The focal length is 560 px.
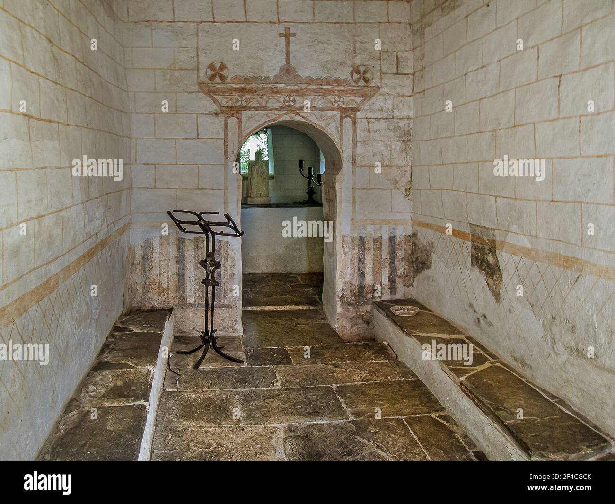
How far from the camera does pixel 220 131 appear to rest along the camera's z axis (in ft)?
18.7

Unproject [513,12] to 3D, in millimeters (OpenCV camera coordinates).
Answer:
(1438, -1667, 3906)

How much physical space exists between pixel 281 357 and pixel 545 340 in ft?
8.30

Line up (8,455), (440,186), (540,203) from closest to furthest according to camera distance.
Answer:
(8,455) → (540,203) → (440,186)

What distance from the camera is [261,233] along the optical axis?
30.5 ft

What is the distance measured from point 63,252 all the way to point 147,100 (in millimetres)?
2861

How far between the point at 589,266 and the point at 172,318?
12.9 ft

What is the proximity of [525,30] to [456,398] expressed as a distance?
2.56 metres

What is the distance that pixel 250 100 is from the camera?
5703mm

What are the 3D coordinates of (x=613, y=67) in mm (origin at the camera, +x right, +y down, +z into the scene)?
(1595, -958, 2922)

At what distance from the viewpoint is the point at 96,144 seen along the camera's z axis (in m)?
4.05

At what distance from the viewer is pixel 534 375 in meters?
3.74

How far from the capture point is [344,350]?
5.57 metres

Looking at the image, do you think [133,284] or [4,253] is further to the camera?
[133,284]

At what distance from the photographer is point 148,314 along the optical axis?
17.6 feet

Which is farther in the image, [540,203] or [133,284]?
[133,284]

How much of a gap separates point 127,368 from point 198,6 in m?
3.69

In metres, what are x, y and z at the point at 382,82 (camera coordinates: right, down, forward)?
(0.78, -1.77, 5.86)

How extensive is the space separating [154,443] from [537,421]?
2337mm

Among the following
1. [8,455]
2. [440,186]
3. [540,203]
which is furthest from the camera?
[440,186]

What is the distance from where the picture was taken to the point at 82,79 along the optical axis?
3662mm

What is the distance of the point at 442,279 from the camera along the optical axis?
209 inches

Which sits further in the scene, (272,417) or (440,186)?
(440,186)
